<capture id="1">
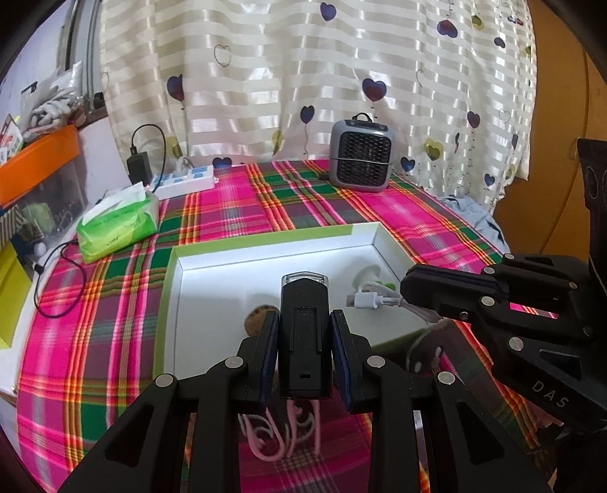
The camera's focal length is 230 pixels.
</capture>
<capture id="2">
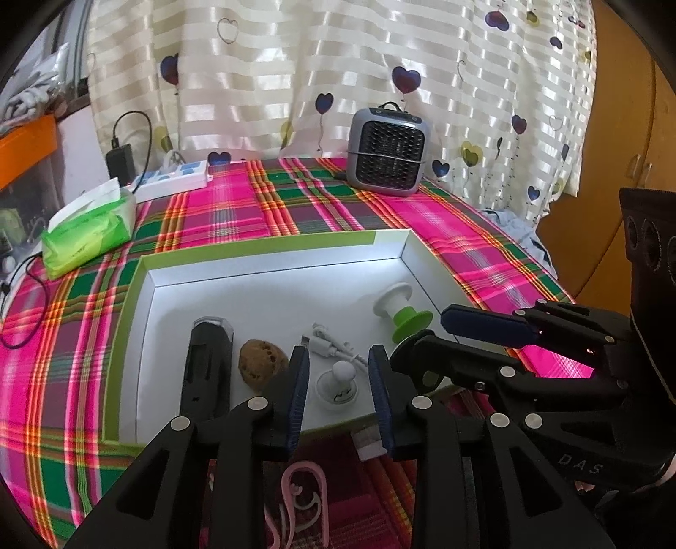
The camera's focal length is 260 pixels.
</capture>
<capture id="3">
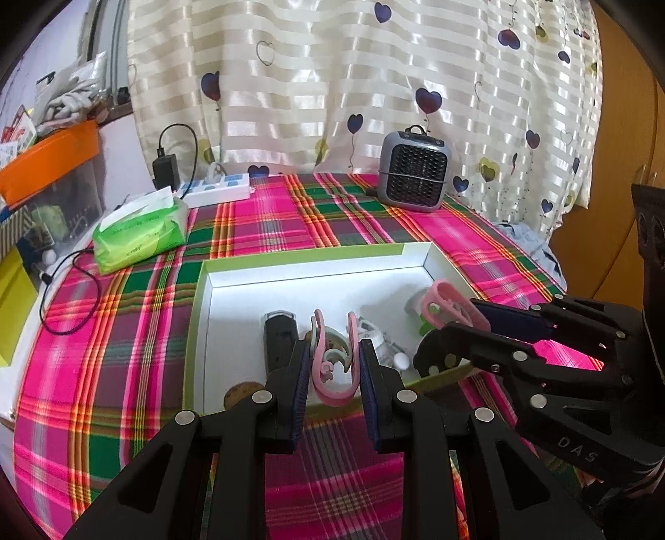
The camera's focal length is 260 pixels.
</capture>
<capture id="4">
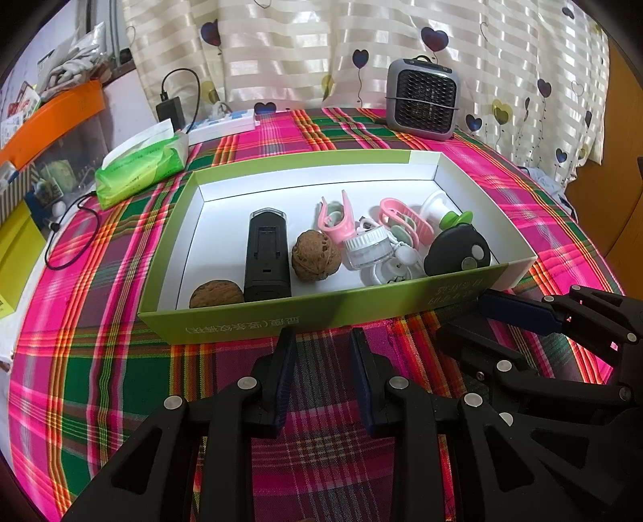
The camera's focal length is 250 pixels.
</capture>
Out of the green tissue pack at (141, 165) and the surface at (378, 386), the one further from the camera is the green tissue pack at (141, 165).
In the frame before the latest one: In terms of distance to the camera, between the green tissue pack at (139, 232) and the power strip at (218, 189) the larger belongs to the power strip.
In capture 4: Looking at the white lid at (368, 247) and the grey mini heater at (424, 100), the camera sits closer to the white lid.
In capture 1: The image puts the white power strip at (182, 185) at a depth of 0.379 meters.
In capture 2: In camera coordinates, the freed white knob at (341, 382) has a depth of 0.131 meters.
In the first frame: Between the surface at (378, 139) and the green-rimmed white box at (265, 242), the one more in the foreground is the green-rimmed white box at (265, 242).
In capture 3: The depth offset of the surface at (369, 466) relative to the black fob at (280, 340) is -0.044 meters.
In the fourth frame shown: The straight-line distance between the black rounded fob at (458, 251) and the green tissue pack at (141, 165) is 0.348 meters.
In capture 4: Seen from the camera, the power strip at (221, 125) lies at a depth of 0.335 meters.
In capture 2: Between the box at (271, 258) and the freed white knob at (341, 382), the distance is 0.122 meters.
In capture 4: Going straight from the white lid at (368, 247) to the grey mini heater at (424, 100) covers 0.318 meters.
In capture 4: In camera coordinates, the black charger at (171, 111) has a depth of 0.299 meters.
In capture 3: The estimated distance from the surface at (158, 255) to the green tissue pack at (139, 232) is 0.041 meters.
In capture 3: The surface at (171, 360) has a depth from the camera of 0.174 meters.
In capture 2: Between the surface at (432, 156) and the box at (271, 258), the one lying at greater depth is the surface at (432, 156).
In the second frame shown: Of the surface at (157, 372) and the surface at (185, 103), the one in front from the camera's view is the surface at (157, 372).
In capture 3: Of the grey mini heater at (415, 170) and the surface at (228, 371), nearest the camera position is the surface at (228, 371).
